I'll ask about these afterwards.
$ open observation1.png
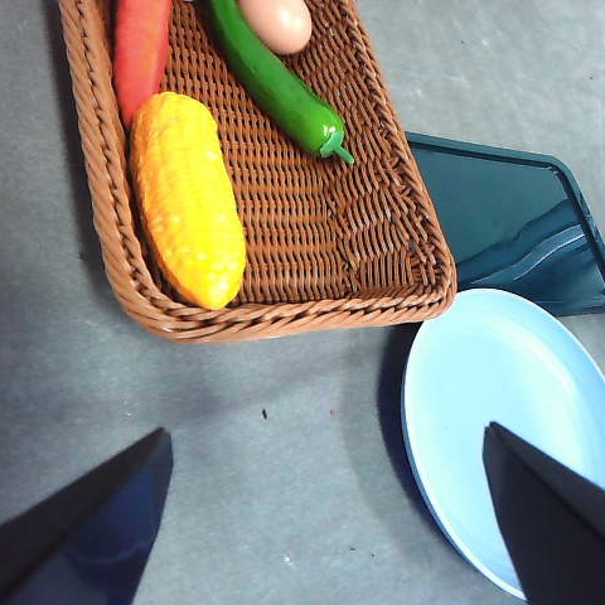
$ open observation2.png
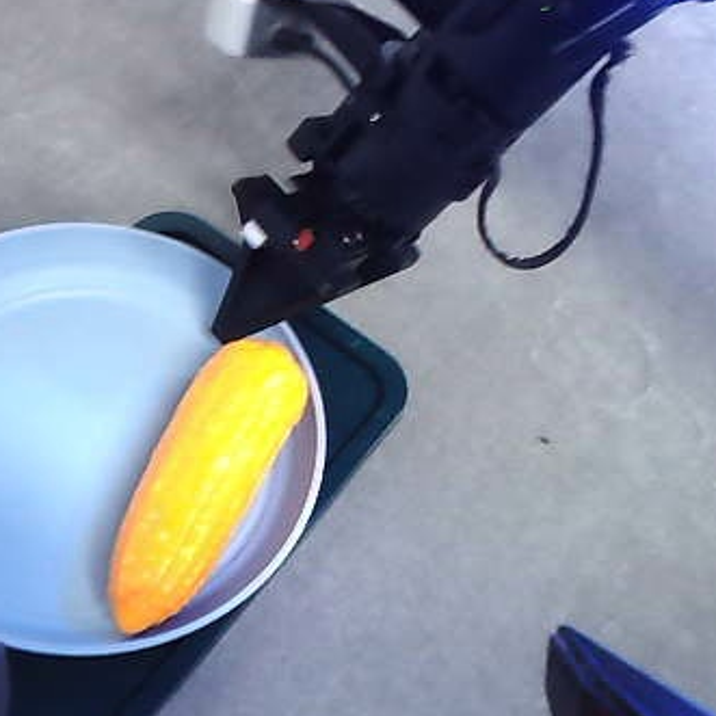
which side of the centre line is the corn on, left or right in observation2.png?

left

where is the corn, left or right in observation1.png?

left

